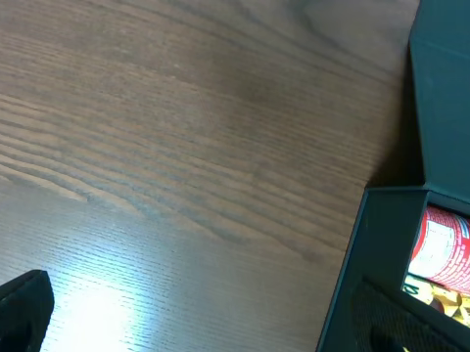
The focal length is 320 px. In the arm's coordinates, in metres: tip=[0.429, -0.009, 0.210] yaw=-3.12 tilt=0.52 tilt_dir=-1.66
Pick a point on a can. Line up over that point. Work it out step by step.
Can: pixel (461, 253)
Spot straight below the gripper: (184, 224)
Error right in the image ≈ 0.223 m
Error up in the image ≈ -0.017 m
Image right, in the arm's axes = (cos(yaw), sin(yaw)) = (cos(-3.12), sin(-3.12)) = (-1.000, -0.022)
Image up, in the arm's axes = (-sin(yaw), cos(yaw)) = (0.022, -1.000)
Move = error right × image right + error up × image up = 0.223 × (-1.000, -0.022) + (-0.017) × (0.022, -1.000) = (-0.223, 0.012) m
Target = tip + move = (0.429, -0.009) + (-0.223, 0.012) = (0.206, 0.003) m
Length of the move = √((-0.223)² + 0.012²) = 0.223 m
Already lined up (within 0.02 m)? 0.223 ≥ 0.02, so no
